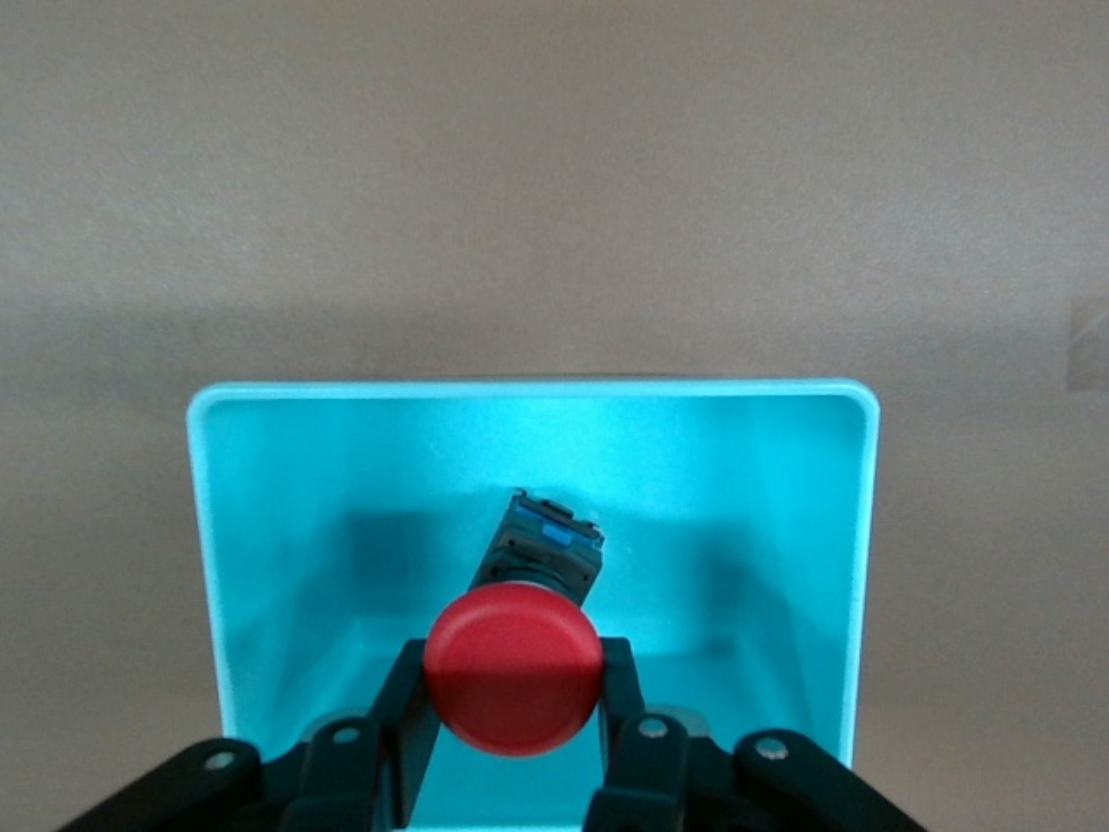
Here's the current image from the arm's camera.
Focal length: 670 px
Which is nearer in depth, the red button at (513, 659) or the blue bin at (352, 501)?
the red button
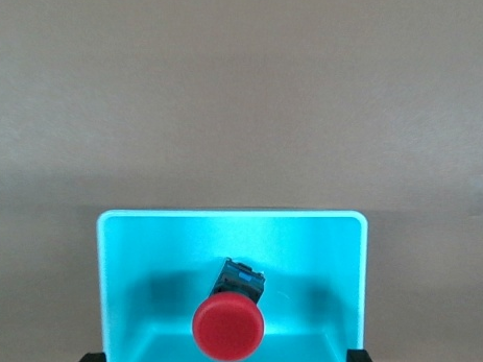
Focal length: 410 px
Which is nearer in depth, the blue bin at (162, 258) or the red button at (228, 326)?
the red button
